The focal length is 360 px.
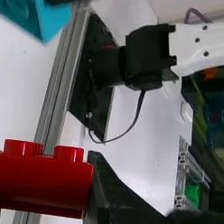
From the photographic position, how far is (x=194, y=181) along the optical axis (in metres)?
1.08

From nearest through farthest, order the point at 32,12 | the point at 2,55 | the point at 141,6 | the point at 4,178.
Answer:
1. the point at 4,178
2. the point at 32,12
3. the point at 2,55
4. the point at 141,6

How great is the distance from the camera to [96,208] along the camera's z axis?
3.43 inches

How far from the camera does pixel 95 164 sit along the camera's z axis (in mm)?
127

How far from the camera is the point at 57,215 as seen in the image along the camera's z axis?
11.1 cm

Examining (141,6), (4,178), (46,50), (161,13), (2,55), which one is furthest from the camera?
(161,13)

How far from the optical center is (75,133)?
21.50 inches

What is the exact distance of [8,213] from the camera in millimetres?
413

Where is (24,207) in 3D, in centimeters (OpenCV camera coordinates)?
(-2.8, 3.0, 10.9)

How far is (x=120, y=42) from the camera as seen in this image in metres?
0.71

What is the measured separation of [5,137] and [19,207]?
12.77 inches

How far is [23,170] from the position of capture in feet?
0.34

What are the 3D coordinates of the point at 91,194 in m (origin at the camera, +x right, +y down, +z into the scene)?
(-0.006, 0.023, 0.097)

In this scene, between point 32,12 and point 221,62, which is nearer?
point 32,12

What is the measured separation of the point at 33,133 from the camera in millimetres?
468

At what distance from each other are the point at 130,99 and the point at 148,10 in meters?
0.25

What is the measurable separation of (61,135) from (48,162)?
41.1 cm

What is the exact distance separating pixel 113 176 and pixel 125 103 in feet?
1.96

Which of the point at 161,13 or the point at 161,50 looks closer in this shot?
the point at 161,50

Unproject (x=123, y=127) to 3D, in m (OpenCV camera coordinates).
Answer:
(0.019, 0.029, 0.700)

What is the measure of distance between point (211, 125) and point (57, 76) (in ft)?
13.69

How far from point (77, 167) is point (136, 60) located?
431 mm

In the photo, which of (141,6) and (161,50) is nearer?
(161,50)
